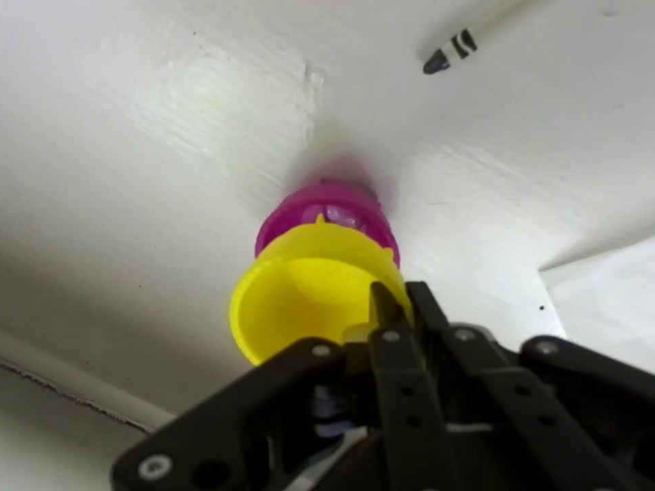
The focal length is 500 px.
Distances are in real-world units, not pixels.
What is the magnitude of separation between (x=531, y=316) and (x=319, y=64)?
151 millimetres

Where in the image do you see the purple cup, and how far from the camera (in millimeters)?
(325, 198), 183 millimeters

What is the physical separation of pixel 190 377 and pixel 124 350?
1.60 inches

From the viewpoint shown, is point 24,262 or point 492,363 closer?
point 492,363

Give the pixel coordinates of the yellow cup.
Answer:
(314, 294)

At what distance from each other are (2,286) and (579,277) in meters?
0.295

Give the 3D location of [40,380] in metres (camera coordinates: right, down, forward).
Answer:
(-0.176, 0.083, 0.302)

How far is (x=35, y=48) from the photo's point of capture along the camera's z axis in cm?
20.1

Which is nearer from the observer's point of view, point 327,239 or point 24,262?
point 327,239

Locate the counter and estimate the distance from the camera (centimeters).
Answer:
(111, 150), 22.1 centimeters

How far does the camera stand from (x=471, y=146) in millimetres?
201

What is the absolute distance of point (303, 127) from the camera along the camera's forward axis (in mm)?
205

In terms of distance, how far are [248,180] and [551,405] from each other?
0.158 meters

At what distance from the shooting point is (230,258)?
0.243 m

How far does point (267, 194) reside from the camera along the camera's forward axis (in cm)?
22.3

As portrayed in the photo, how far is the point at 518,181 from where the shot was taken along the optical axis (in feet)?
0.675

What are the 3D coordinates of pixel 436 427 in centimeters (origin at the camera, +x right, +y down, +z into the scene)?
(1.9, 3.2, 8.8)

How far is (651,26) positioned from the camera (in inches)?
6.80

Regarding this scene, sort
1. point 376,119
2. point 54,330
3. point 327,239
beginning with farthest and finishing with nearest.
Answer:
point 54,330, point 376,119, point 327,239

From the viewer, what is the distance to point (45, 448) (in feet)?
1.112
